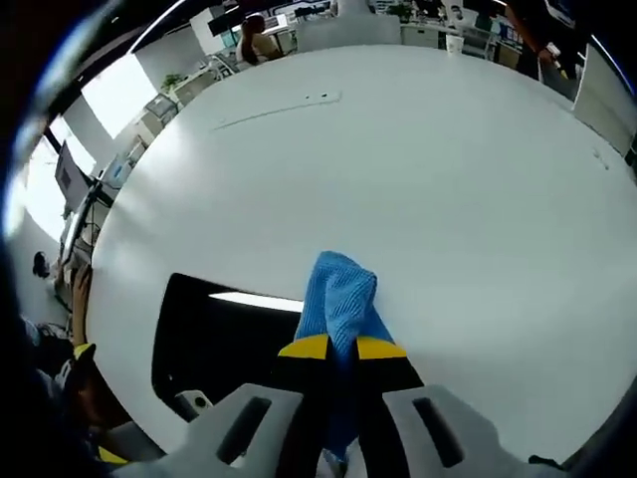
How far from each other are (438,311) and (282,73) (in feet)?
2.052

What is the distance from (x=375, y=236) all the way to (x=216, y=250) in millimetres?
156

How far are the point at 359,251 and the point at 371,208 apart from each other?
0.140ft

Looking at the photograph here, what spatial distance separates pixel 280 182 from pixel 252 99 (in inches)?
12.23

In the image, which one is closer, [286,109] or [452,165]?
[452,165]

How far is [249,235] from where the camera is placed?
0.192 m

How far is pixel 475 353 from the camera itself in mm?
112

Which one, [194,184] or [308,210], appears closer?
[308,210]

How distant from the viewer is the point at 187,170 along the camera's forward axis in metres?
0.280

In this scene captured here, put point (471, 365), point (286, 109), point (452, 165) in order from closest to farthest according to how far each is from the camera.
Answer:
1. point (471, 365)
2. point (452, 165)
3. point (286, 109)

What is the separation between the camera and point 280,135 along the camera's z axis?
26.0cm

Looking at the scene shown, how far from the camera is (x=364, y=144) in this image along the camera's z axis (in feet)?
0.729

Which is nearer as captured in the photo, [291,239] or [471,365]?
[471,365]

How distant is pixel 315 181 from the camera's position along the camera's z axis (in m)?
0.207

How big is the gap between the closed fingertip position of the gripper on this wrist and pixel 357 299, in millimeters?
44

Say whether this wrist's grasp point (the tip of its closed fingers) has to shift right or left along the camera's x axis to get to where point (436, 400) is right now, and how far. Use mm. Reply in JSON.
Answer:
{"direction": "right", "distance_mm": 23}

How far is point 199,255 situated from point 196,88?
435.7cm

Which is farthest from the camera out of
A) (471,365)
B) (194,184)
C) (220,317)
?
(194,184)

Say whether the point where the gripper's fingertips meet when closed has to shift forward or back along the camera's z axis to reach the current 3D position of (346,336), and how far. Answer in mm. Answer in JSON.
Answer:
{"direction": "back", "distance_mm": 36}

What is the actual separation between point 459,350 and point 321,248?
137 millimetres

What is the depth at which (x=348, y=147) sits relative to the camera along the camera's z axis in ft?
0.735

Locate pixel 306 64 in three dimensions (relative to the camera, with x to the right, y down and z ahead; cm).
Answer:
(-6.8, -51.4, 44.0)

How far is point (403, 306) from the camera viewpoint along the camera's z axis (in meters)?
0.141

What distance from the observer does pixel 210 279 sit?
178 millimetres

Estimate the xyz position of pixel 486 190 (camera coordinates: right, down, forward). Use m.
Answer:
(0.164, -0.054, 0.170)

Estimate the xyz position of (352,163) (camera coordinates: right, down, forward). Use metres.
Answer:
(0.025, -0.083, 0.211)

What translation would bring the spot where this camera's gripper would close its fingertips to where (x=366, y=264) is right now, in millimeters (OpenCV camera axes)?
(18, -38, 32)
